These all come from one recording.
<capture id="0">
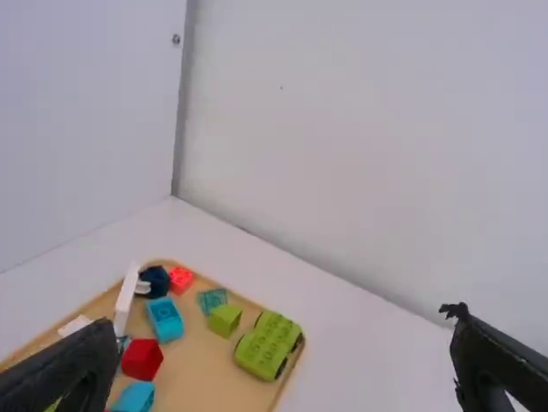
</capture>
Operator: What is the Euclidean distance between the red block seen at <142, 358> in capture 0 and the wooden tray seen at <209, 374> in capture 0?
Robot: approx. 8.1 centimeters
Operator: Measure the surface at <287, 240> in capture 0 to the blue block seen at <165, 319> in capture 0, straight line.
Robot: approx. 30.6 centimeters
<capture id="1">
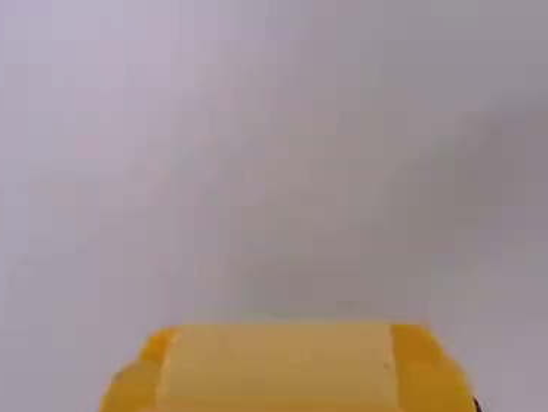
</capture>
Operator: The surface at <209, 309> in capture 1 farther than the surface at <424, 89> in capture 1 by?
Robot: approx. 2.1 centimeters
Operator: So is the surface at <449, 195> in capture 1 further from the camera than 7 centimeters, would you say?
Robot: yes
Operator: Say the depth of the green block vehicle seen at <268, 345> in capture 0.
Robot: approx. 42.4 centimeters
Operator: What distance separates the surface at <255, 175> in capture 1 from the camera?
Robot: approx. 14.5 centimeters
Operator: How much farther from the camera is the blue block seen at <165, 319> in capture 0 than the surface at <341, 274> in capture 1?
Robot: 27.7 centimeters
